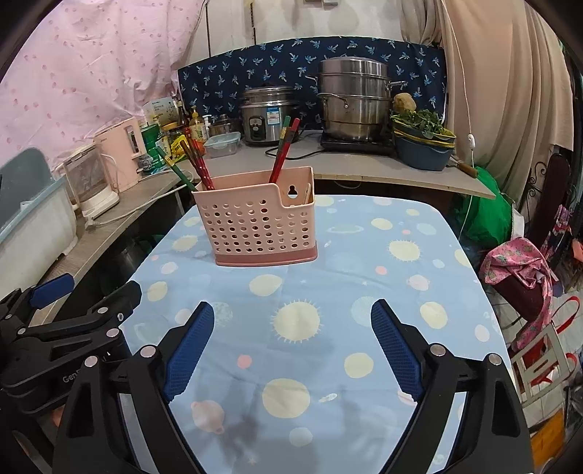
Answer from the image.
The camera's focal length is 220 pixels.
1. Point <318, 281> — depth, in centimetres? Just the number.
34.8
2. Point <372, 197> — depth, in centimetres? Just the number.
55.9
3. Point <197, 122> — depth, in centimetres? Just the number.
94.5
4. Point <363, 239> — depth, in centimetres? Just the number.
42.3
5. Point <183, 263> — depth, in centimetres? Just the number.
41.0
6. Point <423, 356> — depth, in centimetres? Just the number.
6.3
